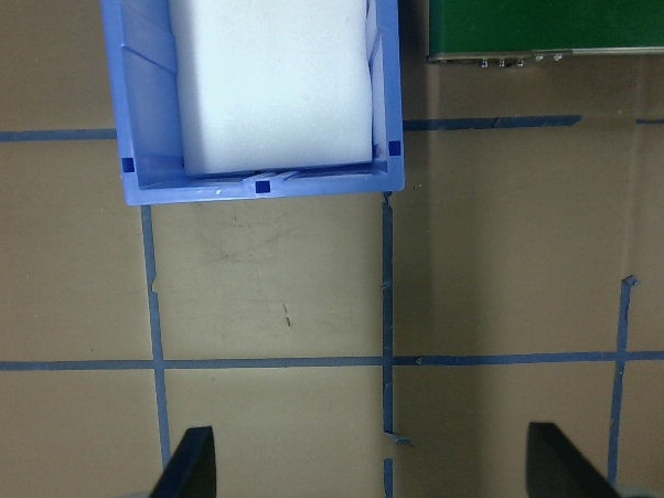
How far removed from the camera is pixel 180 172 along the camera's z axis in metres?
0.45

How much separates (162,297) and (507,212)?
35.7 cm

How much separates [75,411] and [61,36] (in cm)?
38.3

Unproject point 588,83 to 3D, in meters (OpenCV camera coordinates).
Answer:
(0.238, -0.154, 0.476)

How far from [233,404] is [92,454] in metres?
0.17

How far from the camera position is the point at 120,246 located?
515 mm

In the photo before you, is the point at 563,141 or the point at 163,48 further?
the point at 563,141

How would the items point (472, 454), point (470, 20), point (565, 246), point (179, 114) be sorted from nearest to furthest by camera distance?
point (470, 20), point (179, 114), point (565, 246), point (472, 454)

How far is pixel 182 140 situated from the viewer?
0.46 meters

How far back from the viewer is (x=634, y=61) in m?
0.47

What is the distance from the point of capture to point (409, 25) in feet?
1.54

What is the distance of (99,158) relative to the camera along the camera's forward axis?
1.639ft

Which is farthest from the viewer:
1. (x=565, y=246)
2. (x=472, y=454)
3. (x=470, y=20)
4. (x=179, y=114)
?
(x=472, y=454)

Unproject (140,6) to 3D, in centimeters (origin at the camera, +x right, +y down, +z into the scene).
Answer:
(-14.3, -18.1, 38.0)

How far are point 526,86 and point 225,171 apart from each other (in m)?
0.29

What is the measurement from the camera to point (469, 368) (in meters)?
0.53

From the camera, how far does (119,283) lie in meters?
0.52

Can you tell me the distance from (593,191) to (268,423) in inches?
15.95

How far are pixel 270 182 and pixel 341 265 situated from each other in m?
0.17

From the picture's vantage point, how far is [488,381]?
20.89 inches

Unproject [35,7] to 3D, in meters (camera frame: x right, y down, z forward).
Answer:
(-0.278, -0.227, 0.476)

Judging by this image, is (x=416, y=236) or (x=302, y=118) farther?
(x=416, y=236)

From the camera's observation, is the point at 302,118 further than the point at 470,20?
Yes
